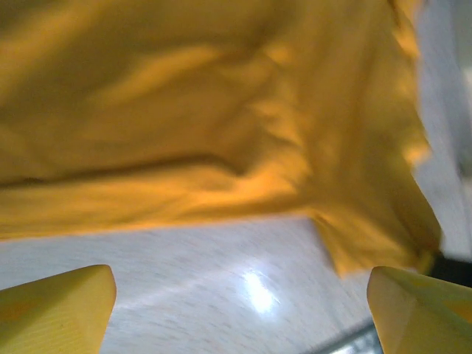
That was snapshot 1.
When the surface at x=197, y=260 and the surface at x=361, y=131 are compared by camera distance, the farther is the surface at x=361, y=131.
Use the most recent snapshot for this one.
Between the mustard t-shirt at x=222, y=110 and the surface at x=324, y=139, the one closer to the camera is the mustard t-shirt at x=222, y=110.
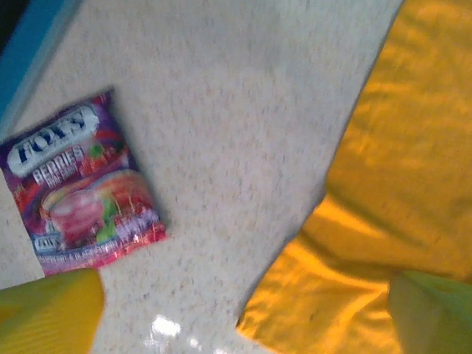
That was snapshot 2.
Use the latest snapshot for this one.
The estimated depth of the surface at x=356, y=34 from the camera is twelve inches.
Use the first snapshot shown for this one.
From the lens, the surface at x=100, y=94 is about nine inches away.
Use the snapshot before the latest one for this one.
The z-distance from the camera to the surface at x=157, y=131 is nine inches.
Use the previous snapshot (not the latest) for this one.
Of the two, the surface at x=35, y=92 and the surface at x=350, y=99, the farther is the surface at x=350, y=99.
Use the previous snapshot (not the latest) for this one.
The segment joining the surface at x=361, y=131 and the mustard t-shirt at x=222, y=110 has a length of seven inches.
